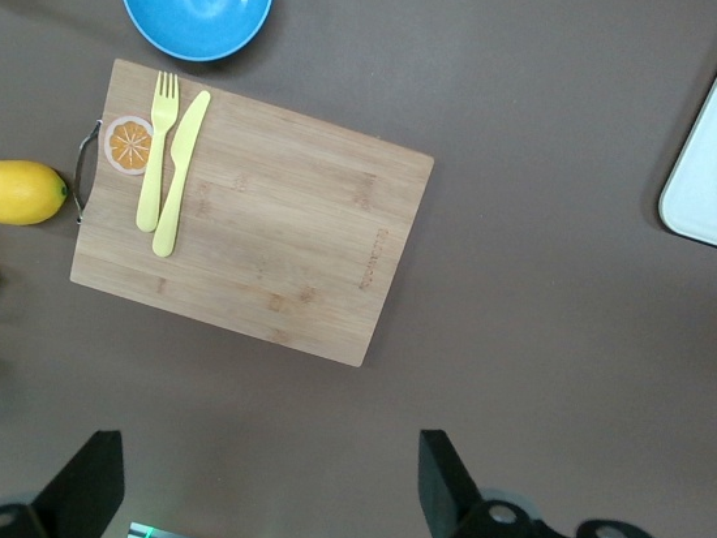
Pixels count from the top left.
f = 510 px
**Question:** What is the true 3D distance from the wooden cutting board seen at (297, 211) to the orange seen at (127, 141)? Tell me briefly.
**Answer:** About 18.4 centimetres.

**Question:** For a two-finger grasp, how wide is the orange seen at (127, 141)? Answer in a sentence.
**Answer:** It's about 4.7 centimetres across.

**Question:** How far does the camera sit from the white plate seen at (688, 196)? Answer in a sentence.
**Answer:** It's about 51.2 centimetres away.

